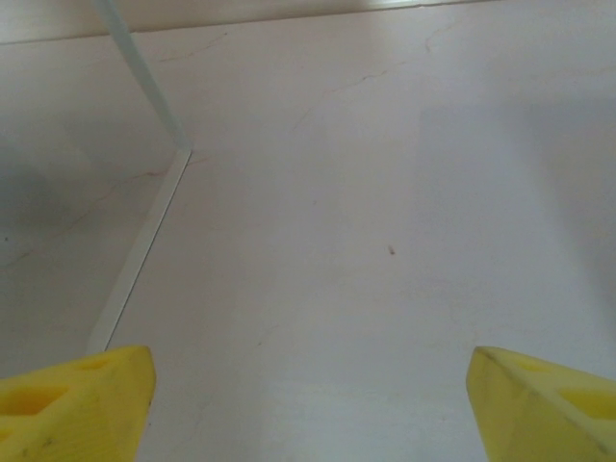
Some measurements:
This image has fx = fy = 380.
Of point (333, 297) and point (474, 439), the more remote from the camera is point (333, 297).
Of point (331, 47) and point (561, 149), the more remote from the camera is point (331, 47).
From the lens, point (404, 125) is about 10.7 inches away.
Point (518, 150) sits 9.6 inches from the camera.
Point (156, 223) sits 9.8 inches from the camera.
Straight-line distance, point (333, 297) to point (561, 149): 6.9 inches.
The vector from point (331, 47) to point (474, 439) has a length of 13.0 inches.
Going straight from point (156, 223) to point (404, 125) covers 7.3 inches.
